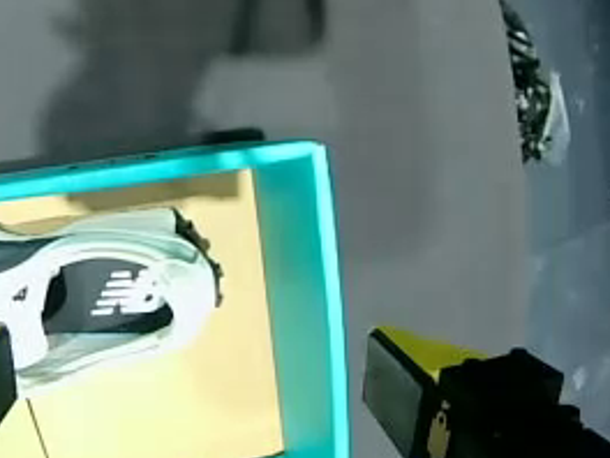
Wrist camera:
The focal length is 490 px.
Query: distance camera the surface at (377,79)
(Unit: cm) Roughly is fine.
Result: Roughly 40cm from the viewpoint.
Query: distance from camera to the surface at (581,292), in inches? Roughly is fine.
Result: About 66in.
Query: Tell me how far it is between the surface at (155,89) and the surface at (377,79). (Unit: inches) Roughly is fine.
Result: Around 7in, point to point.
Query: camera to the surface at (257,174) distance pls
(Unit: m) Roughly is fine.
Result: Around 0.36m.
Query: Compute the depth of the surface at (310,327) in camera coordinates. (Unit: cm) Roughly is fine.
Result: Depth: 31cm.
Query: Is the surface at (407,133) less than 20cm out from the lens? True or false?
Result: false
